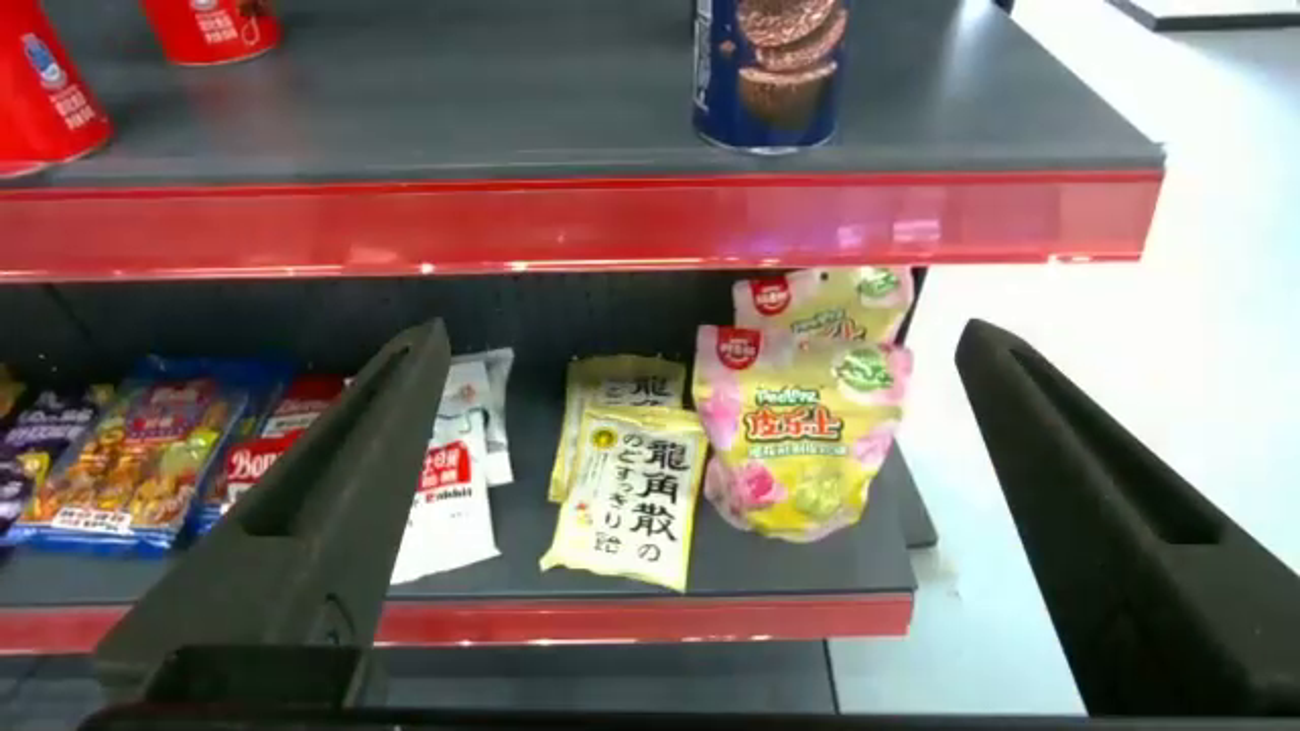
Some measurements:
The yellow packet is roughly 4.6 inches across.
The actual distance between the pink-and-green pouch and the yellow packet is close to 7.4 inches.
